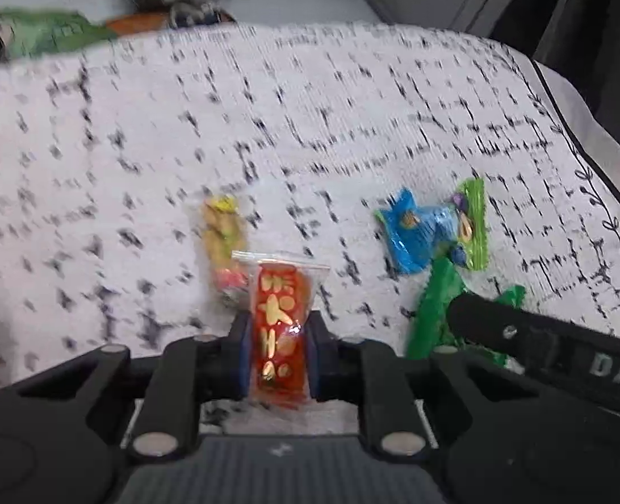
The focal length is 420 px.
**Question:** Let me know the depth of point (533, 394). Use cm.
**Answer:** 7.6 centimeters, roughly.

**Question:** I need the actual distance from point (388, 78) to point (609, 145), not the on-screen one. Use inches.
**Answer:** Close to 8.5 inches.

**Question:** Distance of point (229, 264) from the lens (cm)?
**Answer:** 18.5 centimeters or so.

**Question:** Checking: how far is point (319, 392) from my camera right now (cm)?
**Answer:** Around 10.3 centimeters.

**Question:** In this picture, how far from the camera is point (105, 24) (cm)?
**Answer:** About 85.8 centimeters.

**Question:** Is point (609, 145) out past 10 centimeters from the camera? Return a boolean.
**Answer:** True

